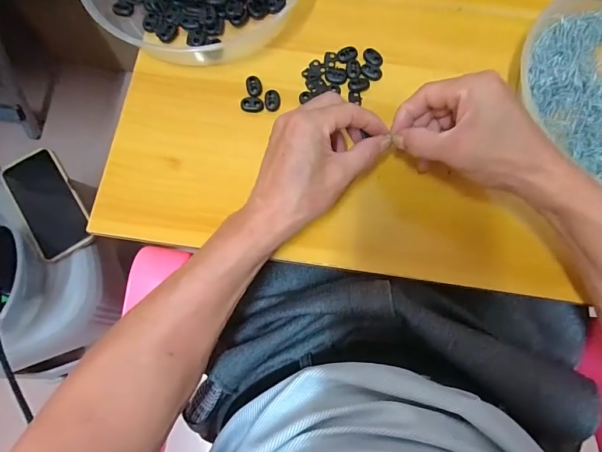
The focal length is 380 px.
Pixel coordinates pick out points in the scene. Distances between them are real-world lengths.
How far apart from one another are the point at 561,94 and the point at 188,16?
0.380 meters

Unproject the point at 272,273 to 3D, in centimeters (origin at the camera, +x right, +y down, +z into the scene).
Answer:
(-3.0, 4.9, 39.8)

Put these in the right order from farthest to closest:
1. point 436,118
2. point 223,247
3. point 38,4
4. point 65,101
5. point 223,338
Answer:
1. point 65,101
2. point 38,4
3. point 223,338
4. point 436,118
5. point 223,247

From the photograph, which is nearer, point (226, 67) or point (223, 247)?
point (223, 247)

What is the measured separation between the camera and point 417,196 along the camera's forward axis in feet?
1.207

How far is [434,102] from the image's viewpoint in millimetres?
307

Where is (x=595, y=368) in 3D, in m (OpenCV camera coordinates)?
(0.275, 0.132, 0.357)

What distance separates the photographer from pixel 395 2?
425 millimetres

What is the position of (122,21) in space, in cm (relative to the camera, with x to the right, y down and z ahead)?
(-19.1, -21.8, 41.0)

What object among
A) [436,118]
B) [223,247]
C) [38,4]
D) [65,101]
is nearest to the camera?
[223,247]

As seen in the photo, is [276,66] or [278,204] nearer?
[278,204]

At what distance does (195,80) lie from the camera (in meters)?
0.388

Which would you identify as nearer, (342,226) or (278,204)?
(278,204)

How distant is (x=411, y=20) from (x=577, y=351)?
0.375 metres

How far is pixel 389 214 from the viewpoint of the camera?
364 mm

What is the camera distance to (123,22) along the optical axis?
41.1 cm

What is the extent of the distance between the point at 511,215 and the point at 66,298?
0.561 meters

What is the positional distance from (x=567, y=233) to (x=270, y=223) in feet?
0.740

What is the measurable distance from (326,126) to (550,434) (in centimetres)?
30.7

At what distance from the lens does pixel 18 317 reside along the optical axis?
1.685 feet

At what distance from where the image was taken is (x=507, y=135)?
277mm

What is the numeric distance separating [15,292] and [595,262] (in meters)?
0.579

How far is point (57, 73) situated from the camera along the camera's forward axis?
0.920 meters
